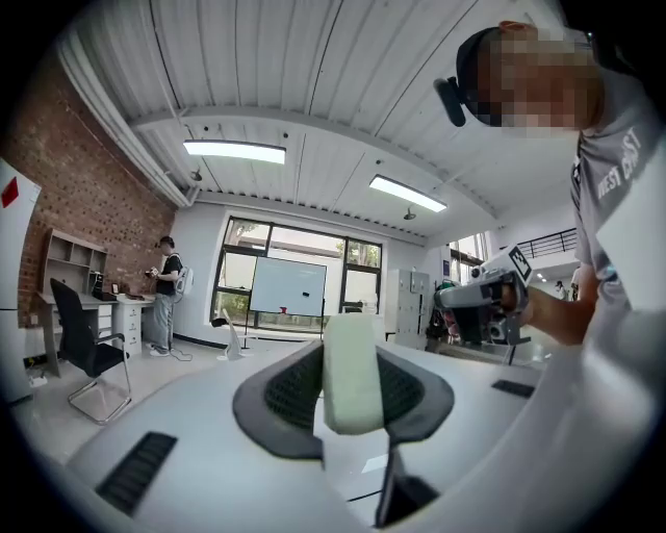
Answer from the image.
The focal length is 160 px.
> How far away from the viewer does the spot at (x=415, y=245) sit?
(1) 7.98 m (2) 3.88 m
(2)
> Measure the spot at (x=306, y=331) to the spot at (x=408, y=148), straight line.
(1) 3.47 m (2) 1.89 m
(1)
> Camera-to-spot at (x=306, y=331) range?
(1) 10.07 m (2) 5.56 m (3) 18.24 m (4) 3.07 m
(4)
